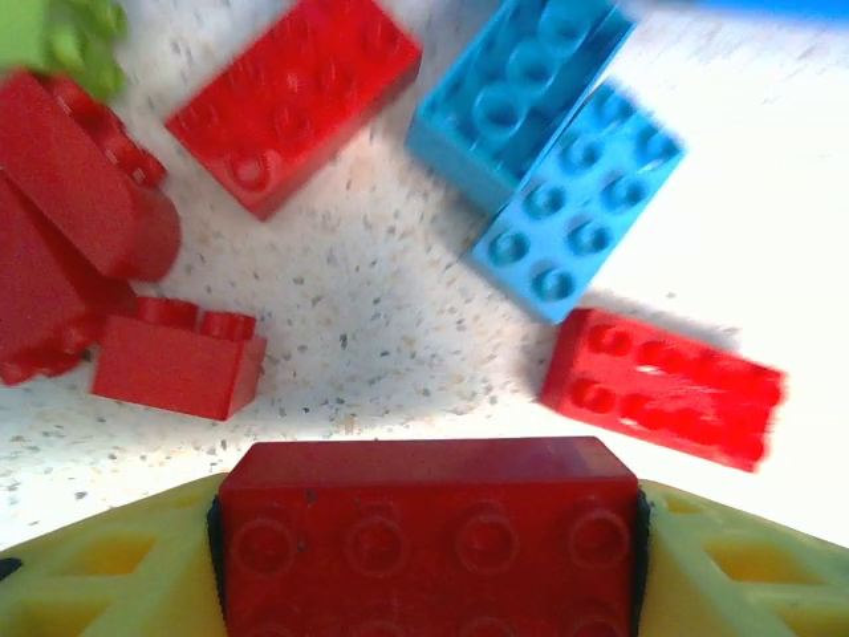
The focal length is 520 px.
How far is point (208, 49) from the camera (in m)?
0.148
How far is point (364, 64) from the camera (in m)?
0.134
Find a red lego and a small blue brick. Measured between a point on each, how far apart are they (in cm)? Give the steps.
Red lego: pixel (634, 378), depth ≈ 14.3 cm
Small blue brick: pixel (544, 248), depth ≈ 13.9 cm
Gap across the image ≈ 4.4 cm
Depth gap = 14.3 - 13.9 = 0.4 cm
Distance = √(gap across the image² + depth gap²) = √(4.4² + 0.4²) = 4.4 cm
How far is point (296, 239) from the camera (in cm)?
15.2
